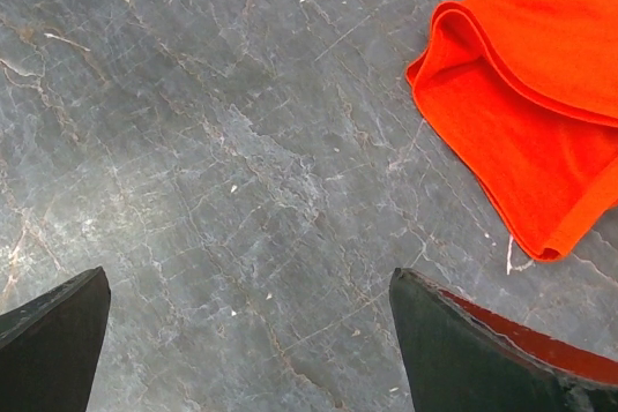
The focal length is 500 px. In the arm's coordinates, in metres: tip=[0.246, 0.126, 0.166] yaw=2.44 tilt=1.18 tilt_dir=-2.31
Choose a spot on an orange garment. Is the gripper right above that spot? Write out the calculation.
Orange garment: pixel (553, 79)
Where the gripper would land: (223, 323)
Error right in the image ≈ 0.210 m
Error up in the image ≈ 0.155 m
Image right, in the arm's axes = (cos(yaw), sin(yaw)) = (cos(2.44), sin(2.44)) = (-0.764, 0.645)
Image up, in the arm's axes = (-sin(yaw), cos(yaw)) = (-0.645, -0.764)
Move = error right × image right + error up × image up = 0.210 × (-0.764, 0.645) + 0.155 × (-0.645, -0.764) = (-0.260, 0.017) m
Target = tip + move = (0.246, 0.126) + (-0.260, 0.017) = (-0.014, 0.143) m
Length of the move = √((-0.260)² + 0.017²) = 0.261 m
Lined up (within 0.02 m)? 0.261 ≥ 0.02, so no
